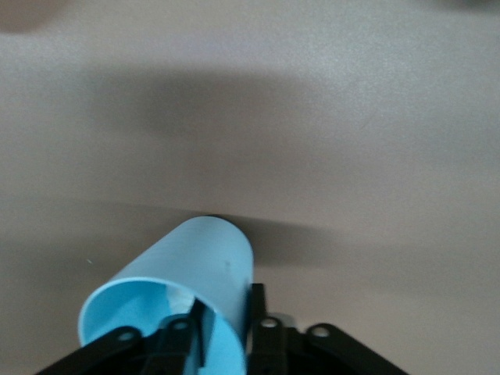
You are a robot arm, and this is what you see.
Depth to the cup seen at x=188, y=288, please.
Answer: 11.6 centimetres
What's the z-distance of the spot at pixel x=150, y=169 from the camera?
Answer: 19.2 centimetres
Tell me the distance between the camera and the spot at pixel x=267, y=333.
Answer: 11.0 centimetres
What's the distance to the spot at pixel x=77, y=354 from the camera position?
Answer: 9.9 centimetres
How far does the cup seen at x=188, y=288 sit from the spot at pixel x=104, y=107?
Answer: 12.6 centimetres
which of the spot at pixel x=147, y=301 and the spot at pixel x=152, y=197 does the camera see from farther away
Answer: the spot at pixel x=152, y=197
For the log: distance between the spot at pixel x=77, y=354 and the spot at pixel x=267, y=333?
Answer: 6.4 centimetres
